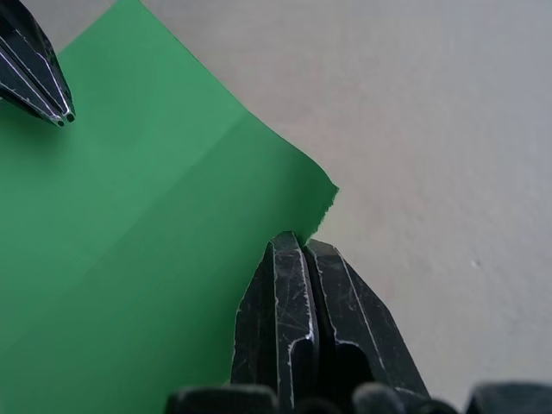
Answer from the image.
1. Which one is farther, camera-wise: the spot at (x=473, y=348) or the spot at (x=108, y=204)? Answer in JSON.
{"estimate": "spot at (x=108, y=204)"}
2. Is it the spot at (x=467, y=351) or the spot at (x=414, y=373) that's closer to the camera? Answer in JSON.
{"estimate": "spot at (x=414, y=373)"}
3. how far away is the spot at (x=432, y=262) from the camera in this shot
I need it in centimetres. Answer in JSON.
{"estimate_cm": 10.6}
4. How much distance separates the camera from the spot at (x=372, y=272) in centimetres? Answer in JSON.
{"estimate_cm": 10.9}
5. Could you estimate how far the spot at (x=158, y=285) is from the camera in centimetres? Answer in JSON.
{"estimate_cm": 10.8}
